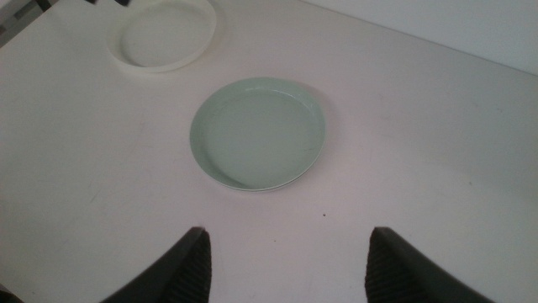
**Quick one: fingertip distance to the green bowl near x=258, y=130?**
0.419m

